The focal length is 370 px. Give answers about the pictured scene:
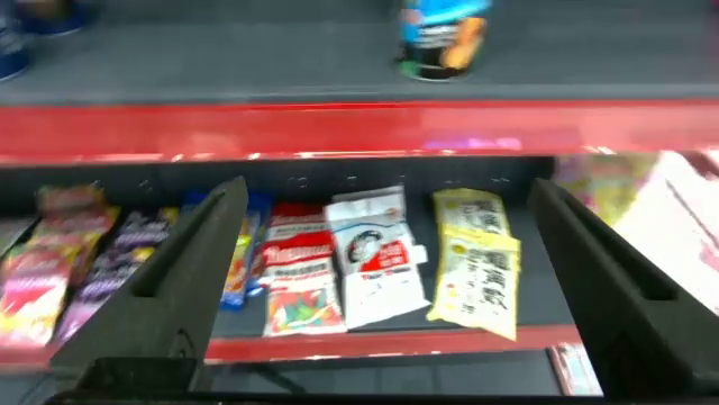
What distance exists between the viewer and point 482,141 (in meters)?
0.28

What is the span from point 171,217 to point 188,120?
1.641 ft

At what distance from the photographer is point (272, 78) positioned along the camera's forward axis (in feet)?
0.92

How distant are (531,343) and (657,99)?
17.57 inches

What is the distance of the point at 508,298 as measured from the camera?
0.59 meters

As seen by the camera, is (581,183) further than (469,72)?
Yes

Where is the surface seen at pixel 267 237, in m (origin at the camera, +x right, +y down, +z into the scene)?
(-0.162, 0.062, 0.674)

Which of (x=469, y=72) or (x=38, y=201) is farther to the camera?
(x=38, y=201)

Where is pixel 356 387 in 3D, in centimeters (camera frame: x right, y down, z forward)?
(0.0, 43.8, 88.0)

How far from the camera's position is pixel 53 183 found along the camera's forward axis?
71.5cm

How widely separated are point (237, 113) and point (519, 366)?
0.94 meters

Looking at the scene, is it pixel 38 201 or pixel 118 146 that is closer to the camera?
pixel 118 146

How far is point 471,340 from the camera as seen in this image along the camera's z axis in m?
0.58

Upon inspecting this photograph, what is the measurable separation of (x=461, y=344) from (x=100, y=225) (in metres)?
0.68

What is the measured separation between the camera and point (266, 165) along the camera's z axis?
2.261 feet

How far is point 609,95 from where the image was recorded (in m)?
0.27

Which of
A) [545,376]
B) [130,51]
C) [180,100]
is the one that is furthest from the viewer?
[545,376]

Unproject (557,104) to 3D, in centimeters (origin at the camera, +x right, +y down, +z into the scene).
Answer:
(14.9, -7.4, 27.2)

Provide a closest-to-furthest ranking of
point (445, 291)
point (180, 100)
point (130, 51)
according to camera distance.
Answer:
1. point (180, 100)
2. point (130, 51)
3. point (445, 291)

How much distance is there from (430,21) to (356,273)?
1.397ft

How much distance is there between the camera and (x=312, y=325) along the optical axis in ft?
1.87

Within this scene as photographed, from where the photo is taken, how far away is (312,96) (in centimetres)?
26.6

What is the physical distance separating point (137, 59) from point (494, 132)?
0.978 ft
